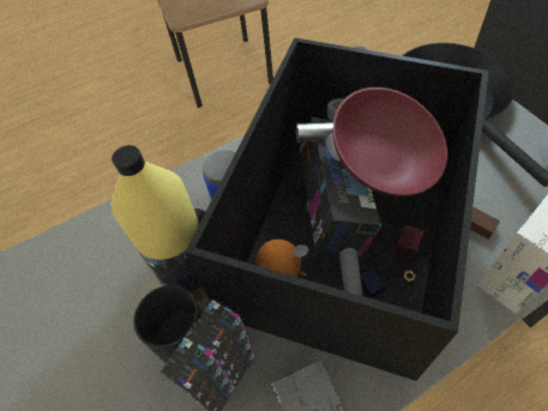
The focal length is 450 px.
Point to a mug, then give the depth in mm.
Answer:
[166,319], 699 mm

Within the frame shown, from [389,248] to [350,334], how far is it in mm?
220

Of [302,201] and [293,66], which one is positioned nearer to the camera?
[293,66]

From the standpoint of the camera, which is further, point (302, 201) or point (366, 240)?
point (302, 201)

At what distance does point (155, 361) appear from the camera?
2.200 ft

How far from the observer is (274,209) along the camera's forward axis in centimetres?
79.3

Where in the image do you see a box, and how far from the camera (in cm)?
[309, 404], 59.8 cm

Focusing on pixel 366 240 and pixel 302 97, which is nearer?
pixel 366 240

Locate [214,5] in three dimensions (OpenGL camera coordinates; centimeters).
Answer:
(-25.4, 85.3, -188.4)

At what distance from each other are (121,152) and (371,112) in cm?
37.6

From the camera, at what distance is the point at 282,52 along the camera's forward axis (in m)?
2.392

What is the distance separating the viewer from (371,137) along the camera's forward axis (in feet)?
2.201

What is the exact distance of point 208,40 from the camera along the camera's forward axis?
249.0 cm

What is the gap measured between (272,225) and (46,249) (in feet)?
1.276

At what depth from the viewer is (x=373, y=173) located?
25.47 inches

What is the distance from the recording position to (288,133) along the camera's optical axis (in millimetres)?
792

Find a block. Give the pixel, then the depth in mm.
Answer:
[372,283], 683 mm

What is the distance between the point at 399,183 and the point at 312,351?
275 millimetres

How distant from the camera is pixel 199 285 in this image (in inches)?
26.72

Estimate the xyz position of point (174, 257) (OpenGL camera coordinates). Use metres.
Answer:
(-0.127, -0.066, -0.586)
